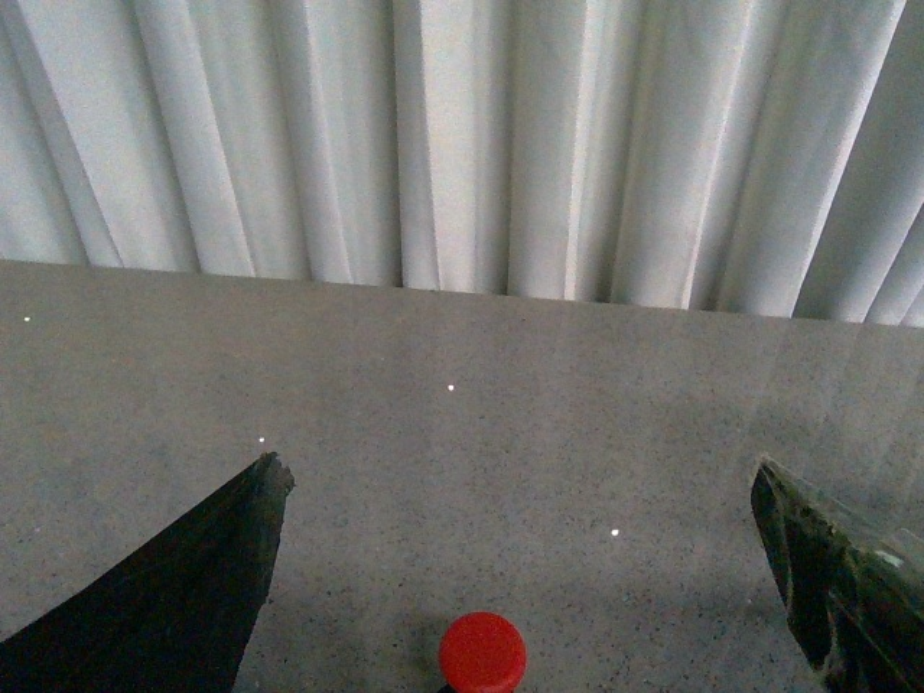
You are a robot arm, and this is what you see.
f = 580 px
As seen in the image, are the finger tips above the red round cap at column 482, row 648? yep
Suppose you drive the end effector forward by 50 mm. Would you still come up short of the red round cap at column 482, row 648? yep
